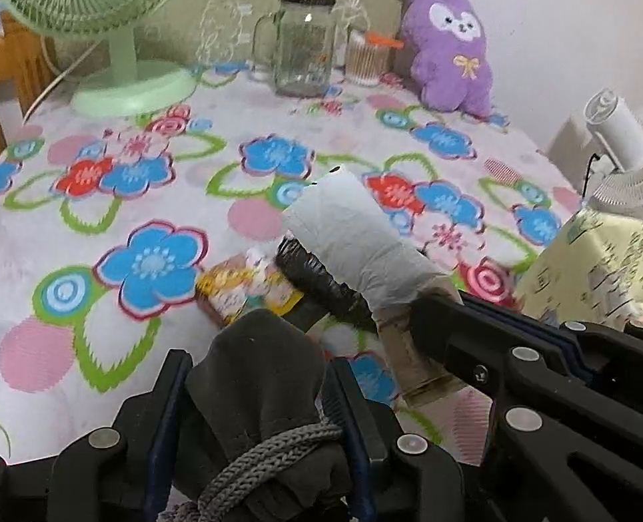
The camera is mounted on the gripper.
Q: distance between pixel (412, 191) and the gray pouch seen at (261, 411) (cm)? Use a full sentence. The distance separating pixel (412, 191) and the gray pouch seen at (261, 411) is roughly 33.2 centimetres.
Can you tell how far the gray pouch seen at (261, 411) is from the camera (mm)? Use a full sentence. Along the camera's viewing axis, the gray pouch seen at (261, 411) is 86 millimetres out.
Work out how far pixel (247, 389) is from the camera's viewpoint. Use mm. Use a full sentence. The z-distance from the camera to pixel (247, 389) is 89 millimetres.
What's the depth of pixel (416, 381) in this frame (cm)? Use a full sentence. The range from the camera to pixel (416, 381) is 12.2 centimetres.
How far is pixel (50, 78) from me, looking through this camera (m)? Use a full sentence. From the viewpoint of this photo, pixel (50, 78) is 0.488 metres away.
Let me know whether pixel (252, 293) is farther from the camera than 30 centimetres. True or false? False
